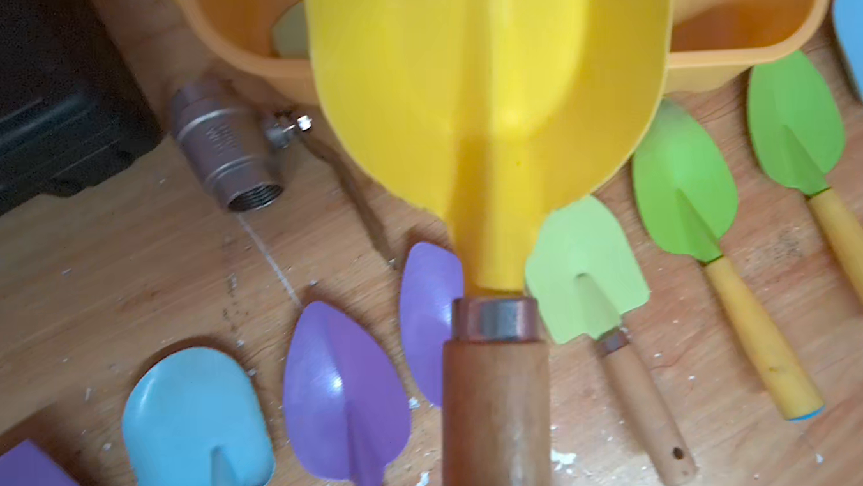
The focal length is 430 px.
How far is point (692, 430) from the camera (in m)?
0.289
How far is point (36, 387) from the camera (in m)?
0.254
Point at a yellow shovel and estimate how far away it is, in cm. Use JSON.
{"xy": [484, 38], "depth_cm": 9.4}
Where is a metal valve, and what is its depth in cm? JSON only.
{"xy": [225, 144], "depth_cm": 23.4}
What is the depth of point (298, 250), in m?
0.275
